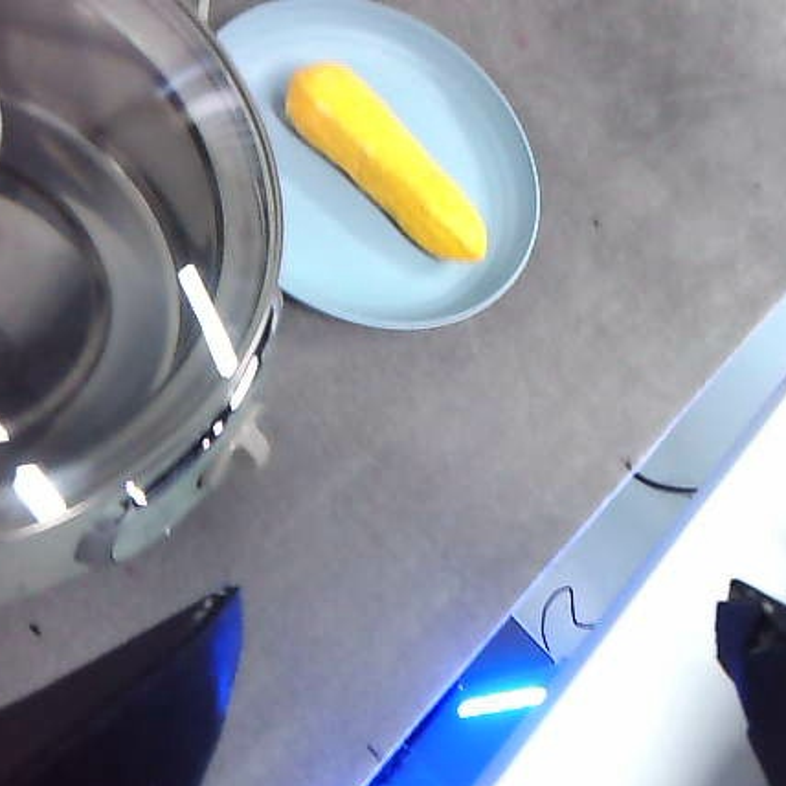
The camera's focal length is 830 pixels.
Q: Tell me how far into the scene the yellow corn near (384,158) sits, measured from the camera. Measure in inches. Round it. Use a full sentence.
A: The camera sees the yellow corn near (384,158) at a depth of 17 inches.
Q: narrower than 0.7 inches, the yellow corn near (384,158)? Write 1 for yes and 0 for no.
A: 0
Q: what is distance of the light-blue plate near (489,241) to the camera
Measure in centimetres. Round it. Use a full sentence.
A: Seen from the camera, the light-blue plate near (489,241) lies at a depth of 48 centimetres.
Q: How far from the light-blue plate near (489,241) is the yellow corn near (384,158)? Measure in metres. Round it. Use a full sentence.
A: From the yellow corn near (384,158) to the light-blue plate near (489,241) it is 0.08 metres.
